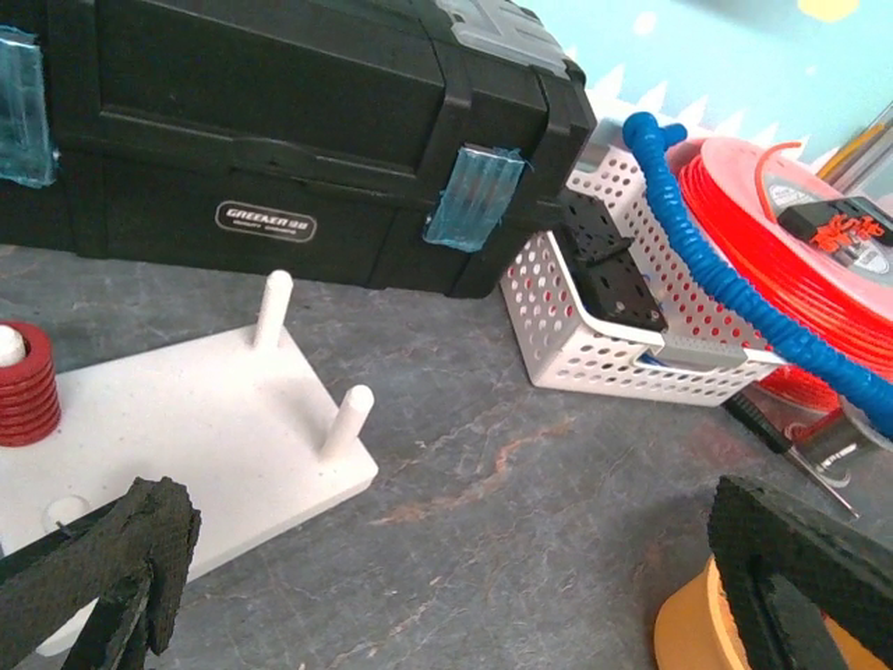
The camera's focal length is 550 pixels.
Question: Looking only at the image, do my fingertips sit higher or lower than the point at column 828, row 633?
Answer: The fingertips are higher in the image.

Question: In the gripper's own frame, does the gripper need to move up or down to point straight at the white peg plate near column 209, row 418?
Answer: Go down.

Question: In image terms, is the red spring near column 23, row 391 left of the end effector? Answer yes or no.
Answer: yes

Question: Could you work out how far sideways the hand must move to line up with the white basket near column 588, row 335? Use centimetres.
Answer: Looks like 8.5 cm to the right.

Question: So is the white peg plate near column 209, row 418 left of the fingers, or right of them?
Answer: Left, judging by the image.

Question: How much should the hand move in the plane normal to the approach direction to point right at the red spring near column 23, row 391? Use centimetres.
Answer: It's 17.7 cm to the left and 4.1 cm down.

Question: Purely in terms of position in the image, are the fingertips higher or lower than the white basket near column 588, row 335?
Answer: The fingertips are lower in the image.

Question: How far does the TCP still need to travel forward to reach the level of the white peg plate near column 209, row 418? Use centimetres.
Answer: 16.5 cm more.

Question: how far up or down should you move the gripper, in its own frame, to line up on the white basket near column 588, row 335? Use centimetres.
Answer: It's 8.2 cm down.

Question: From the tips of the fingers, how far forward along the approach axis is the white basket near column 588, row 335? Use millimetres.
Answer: Around 259 mm to go.

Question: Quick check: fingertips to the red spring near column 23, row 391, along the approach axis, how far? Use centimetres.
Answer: 11.4 cm or so.

